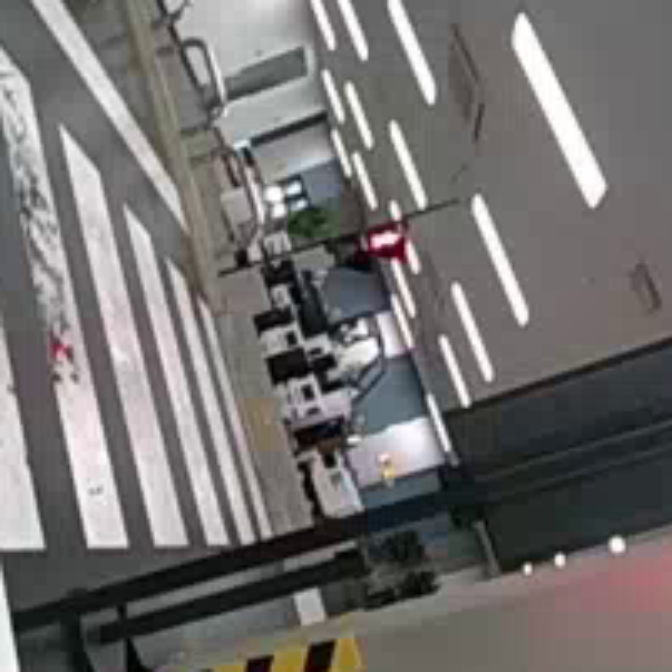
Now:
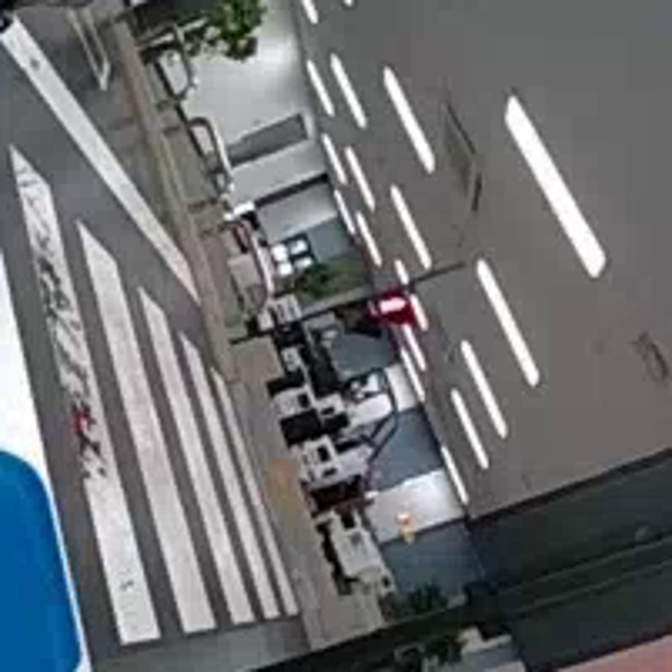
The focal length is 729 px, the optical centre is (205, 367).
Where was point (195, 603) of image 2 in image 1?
[168, 519]
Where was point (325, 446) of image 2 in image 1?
[311, 385]
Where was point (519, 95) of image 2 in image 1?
[530, 13]
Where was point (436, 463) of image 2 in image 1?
[421, 410]
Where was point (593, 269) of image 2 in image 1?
[592, 198]
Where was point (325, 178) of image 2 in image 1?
[324, 117]
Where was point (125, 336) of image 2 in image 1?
[106, 248]
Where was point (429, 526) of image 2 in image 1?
[410, 472]
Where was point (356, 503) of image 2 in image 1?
[338, 443]
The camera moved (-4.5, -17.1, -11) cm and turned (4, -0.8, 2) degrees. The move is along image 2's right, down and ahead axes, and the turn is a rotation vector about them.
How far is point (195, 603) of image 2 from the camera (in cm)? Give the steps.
Match in image 1: (168, 519)
Lens distortion: small
Corrected for the turn = (168, 519) rotated by (-4, 0.8, -2) degrees = (184, 574)
Disparity in y = 574 − 603 = -29 px
Pixels from centre = 574 − 367 = 207 px
Depth = (focal length × move down − pixels from centre × move ahead) / disparity = (729 × (-17.1) − 207 × (-11)) / (-29) = (-12465.9 − (-2277)) / (-29) = -10188.9 / (-29) = 351.3 cm
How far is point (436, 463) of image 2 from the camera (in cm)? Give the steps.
Match in image 1: (421, 410)
Lens distortion: small
Corrected for the turn = (421, 410) rotated by (-4, 0.8, -2) degrees = (436, 454)
Disparity in y = 454 − 463 = -9 px, too small to triangulate
Depth ≈ 998.4 cm
